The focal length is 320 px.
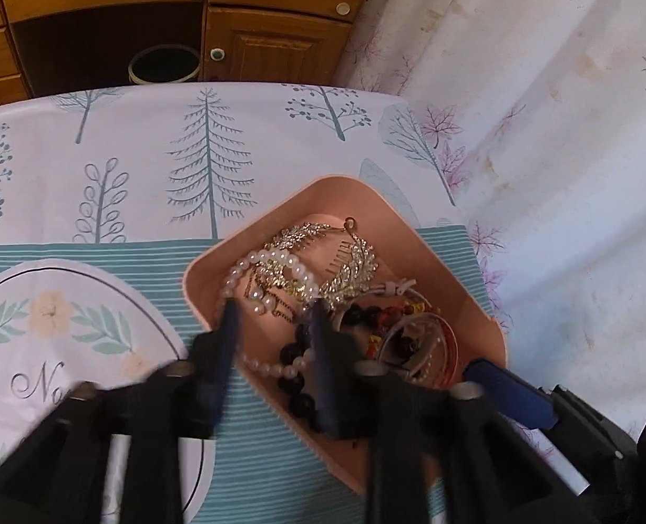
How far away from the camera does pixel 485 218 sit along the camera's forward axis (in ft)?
1.40

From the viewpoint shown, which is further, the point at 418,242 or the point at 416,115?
the point at 416,115

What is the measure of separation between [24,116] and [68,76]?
2.497 ft

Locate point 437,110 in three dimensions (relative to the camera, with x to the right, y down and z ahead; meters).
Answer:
(0.205, -0.250, 0.488)

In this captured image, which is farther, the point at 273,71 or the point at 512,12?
the point at 273,71

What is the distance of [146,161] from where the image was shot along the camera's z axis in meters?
0.21

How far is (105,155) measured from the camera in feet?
0.66

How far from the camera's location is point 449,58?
427 millimetres

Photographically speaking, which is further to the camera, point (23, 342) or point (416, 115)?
point (416, 115)

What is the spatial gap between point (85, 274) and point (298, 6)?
0.79 m

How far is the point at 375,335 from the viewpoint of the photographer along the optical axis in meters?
0.19

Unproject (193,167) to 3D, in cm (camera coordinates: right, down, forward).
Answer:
(-9.8, -7.1, 22.3)

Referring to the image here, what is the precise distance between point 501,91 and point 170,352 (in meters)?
0.48

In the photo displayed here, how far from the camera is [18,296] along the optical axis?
0.14 meters

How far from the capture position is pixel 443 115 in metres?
0.48

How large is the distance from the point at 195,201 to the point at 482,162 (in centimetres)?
39.6

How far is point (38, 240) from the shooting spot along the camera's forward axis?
16.2 centimetres
